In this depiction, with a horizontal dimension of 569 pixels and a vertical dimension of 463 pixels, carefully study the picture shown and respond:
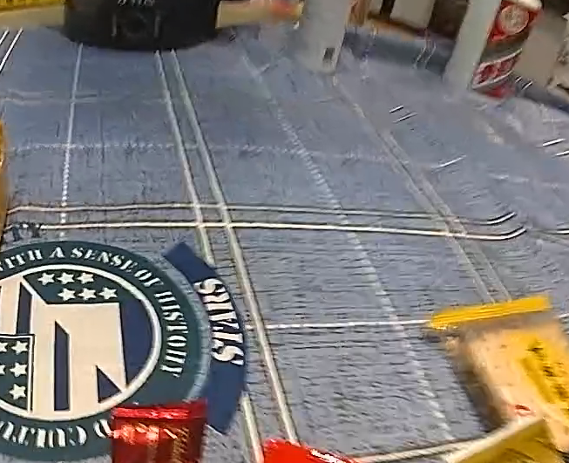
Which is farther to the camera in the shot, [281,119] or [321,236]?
[281,119]

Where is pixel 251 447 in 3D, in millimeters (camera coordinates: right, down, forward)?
(-11, 78, 183)

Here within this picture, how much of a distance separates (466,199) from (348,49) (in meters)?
0.262

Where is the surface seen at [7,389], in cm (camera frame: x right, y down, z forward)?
(-10.4, 5.6, 17.6)

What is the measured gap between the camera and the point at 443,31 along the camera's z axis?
145.7 centimetres

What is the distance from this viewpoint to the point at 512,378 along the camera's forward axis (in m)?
0.218

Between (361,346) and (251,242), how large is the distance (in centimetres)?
8.0

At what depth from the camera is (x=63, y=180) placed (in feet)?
0.946

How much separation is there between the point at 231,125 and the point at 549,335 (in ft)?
0.817

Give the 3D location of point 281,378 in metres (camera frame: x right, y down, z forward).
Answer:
(-0.001, 0.059, 0.211)

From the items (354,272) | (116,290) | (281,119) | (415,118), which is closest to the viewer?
(116,290)

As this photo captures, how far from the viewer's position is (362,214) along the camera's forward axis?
1.063ft

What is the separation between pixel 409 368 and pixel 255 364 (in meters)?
0.072

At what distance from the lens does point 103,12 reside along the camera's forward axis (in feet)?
1.485

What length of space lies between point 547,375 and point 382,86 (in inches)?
14.31

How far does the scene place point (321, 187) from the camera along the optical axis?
338mm

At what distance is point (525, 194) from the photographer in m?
0.419

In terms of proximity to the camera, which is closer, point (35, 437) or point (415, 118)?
point (35, 437)

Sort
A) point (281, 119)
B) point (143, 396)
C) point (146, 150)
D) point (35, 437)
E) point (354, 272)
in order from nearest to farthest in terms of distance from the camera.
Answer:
point (35, 437), point (143, 396), point (354, 272), point (146, 150), point (281, 119)

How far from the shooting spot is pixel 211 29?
20.63 inches

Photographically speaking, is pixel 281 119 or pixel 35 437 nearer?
pixel 35 437

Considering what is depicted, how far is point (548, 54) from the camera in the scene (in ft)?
4.792

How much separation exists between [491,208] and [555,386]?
0.181 meters
